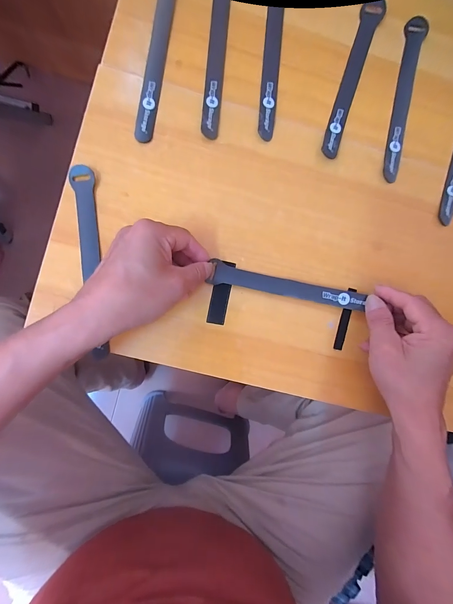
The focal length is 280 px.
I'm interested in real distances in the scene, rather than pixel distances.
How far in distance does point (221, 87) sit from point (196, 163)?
89 millimetres

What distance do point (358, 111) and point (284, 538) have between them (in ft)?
1.786

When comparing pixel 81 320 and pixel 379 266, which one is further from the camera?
pixel 379 266

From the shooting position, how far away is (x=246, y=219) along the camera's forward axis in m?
0.313

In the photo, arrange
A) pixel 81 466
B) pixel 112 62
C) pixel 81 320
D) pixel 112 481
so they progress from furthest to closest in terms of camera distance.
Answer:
pixel 112 481 > pixel 81 466 > pixel 112 62 > pixel 81 320

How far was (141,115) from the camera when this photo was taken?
301 mm

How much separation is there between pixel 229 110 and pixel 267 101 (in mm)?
44

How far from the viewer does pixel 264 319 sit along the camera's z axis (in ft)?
1.009

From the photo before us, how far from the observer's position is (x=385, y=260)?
32.4 centimetres

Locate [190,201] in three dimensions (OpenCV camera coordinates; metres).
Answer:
(-0.040, -0.111, 0.308)

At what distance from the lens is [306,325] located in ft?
1.024

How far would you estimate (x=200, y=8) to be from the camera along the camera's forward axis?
31.0 centimetres

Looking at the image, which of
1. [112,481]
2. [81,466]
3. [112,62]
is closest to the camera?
[112,62]

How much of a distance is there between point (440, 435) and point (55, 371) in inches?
13.08

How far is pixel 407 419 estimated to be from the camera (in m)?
0.257

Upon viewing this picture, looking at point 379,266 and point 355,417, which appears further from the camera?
point 355,417

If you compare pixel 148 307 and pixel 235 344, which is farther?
pixel 235 344

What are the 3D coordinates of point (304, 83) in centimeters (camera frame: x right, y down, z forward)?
(8.9, -25.1, 32.0)

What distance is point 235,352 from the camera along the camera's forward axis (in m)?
0.304

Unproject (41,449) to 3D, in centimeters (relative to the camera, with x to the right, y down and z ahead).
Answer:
(-20.5, 16.4, 31.0)

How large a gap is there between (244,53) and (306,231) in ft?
0.694

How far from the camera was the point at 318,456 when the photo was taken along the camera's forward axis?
38.8 centimetres

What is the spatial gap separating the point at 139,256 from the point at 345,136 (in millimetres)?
277
